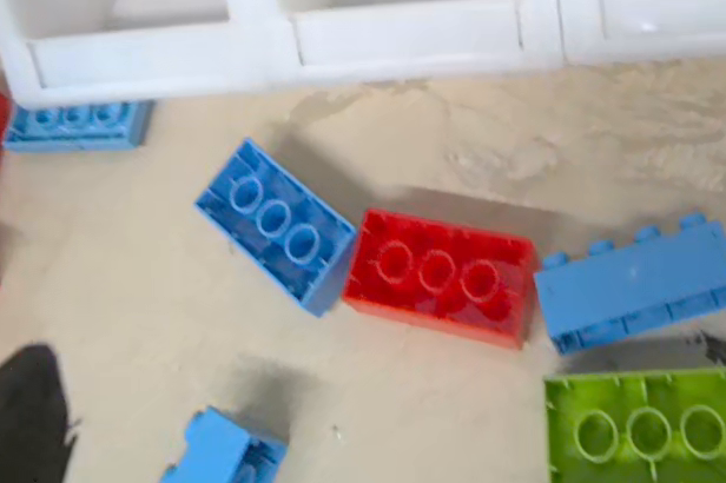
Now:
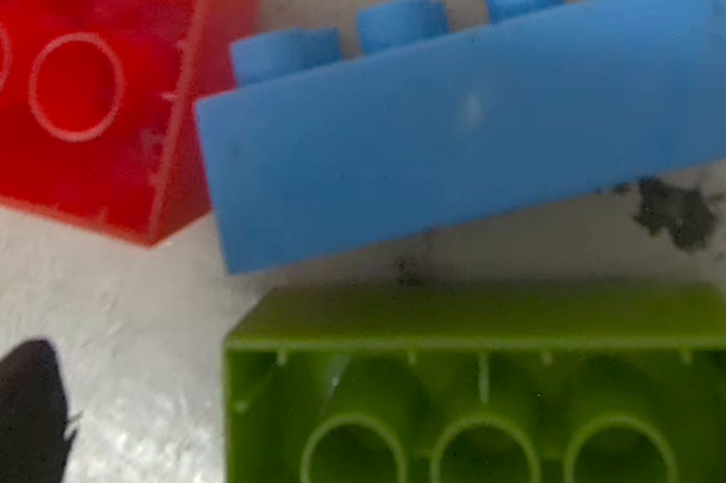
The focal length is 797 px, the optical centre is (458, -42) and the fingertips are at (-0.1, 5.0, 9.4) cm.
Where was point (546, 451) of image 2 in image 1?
[672, 422]
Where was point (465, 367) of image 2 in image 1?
[637, 387]
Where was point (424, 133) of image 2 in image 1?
[617, 279]
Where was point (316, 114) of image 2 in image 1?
[579, 275]
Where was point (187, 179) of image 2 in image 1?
[531, 308]
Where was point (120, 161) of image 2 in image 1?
[500, 309]
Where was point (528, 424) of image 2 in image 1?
[664, 411]
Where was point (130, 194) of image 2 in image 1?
[505, 323]
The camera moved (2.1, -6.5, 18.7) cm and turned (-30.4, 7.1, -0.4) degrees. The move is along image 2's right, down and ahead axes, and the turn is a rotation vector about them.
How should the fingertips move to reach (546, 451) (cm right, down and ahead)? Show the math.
Same point in image 1: (672, 422)
Lens distortion: small
Without the rotation = (672, 422) rotated by (30.4, -7.1, 0.4) degrees = (544, -49)
Disparity in y = -49 - 451 = -500 px
Pixels from centre = -49 - (-42) = -7 px
Depth = (focal length * move down - pixels from centre * move ahead) / disparity = (797 * (-6.5) - (-7) * 18.7) / (-500) = (-5180.5 - (-130.9)) / (-500) = -5049.6 / (-500) = 10.1 cm
Right of the camera ≈ 1.1 cm
Down from the camera ≈ 5.9 cm
Offset = (right, down, depth) - fingertips = (1.1, 5.9, 10.1) - (-0.1, 5.0, 9.4) = (1.2, 0.9, 0.7) cm
Between the fingers? maybe
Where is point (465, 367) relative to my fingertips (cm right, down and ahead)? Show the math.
Same point in image 1: (637, 387)
Lens distortion: small
Without the rotation = (637, 387) rotated by (30.4, -7.1, 0.4) degrees = (517, -74)
Disparity in y = -74 - 367 = -441 px
Pixels from centre = -74 - (-42) = -32 px
Depth = (focal length * move down - pixels from centre * move ahead) / disparity = (797 * (-6.5) - (-32) * 18.7) / (-441) = (-5180.5 - (-598.4)) / (-441) = -4582.1 / (-441) = 10.4 cm
Right of the camera ≈ 0.1 cm
Down from the camera ≈ 5.0 cm
Offset = (right, down, depth) - fingertips = (0.1, 5.0, 10.4) - (-0.1, 5.0, 9.4) = (0.2, 0.0, 1.0) cm
Between the fingers? maybe
